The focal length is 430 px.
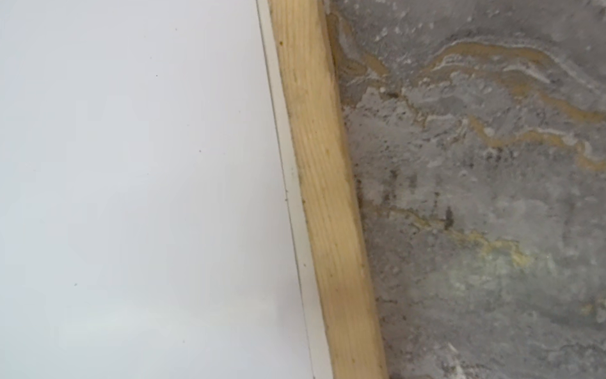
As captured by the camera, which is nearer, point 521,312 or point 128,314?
point 521,312

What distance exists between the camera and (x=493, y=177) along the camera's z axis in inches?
5.37

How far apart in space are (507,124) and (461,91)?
1.6 cm

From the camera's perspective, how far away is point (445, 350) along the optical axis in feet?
0.455

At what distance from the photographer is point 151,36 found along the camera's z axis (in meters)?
0.156

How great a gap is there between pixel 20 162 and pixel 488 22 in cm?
18.1

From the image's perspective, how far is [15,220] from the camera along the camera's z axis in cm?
16.9

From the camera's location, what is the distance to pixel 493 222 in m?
0.136

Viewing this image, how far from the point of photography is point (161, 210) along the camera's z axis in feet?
0.512

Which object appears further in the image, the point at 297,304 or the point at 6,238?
the point at 6,238

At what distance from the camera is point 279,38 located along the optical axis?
0.135m

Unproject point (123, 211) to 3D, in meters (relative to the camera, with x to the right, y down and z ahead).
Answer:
(-0.071, 0.008, 0.159)

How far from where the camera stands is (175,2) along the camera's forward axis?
15.4cm

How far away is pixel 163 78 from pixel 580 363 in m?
0.157

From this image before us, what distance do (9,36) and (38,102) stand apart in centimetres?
3.2

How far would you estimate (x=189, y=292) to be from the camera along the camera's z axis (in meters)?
0.155

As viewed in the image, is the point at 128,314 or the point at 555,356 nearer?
the point at 555,356

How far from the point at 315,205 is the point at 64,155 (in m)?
0.107

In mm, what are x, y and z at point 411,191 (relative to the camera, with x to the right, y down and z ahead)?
(32, 0, 141)

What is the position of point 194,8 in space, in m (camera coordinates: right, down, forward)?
(-0.041, -0.062, 0.153)

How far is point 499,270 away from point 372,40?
0.077 meters
